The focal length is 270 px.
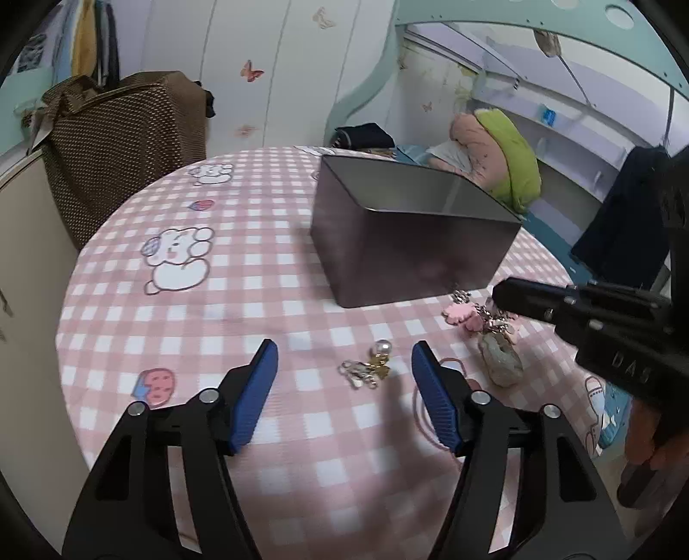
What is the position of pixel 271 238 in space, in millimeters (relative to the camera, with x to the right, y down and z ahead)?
(-60, -31, 208)

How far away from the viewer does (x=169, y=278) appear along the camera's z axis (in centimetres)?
15.3

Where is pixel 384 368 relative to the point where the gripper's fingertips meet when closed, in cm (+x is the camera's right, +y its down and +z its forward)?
(2.1, 1.4, 0.3)

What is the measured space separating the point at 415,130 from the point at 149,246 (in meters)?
1.927

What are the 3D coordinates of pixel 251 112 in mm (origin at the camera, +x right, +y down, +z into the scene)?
(-514, -902, 1180)

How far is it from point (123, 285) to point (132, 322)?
3.9 cm

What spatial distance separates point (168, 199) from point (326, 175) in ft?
0.631

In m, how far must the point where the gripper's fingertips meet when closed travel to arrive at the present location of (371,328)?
0.031

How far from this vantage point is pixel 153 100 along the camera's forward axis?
0.428 metres

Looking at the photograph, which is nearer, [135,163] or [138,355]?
[138,355]

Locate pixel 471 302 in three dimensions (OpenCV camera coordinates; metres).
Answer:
(0.092, 0.019, 0.177)

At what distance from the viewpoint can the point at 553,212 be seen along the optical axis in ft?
4.307

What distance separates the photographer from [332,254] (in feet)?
0.556

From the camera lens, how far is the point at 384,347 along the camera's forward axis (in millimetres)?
144

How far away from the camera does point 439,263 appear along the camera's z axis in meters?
0.165

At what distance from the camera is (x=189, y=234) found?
0.193 m

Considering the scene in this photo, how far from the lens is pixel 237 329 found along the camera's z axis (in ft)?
0.452

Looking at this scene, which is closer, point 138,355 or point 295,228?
point 138,355

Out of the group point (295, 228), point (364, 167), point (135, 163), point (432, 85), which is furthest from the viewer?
point (432, 85)

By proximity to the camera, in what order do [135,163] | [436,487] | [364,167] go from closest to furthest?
[436,487]
[364,167]
[135,163]

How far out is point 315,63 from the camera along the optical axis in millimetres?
1114

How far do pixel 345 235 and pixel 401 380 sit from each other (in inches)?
3.32

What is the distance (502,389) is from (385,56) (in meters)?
1.776

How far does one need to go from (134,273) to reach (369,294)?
17.1 cm

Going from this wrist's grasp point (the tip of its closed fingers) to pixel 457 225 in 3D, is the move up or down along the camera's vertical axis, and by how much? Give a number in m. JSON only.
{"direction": "up", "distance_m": 0.065}

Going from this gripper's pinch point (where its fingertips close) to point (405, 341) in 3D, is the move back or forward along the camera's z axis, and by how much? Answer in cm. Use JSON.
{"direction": "forward", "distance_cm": 2.3}
